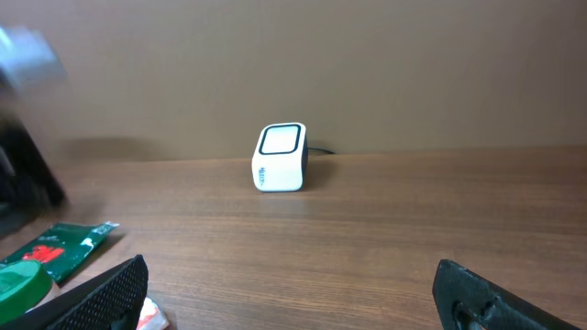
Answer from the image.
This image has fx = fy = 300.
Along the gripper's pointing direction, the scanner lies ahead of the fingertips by 389 mm.
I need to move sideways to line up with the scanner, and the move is 21 mm to the left.
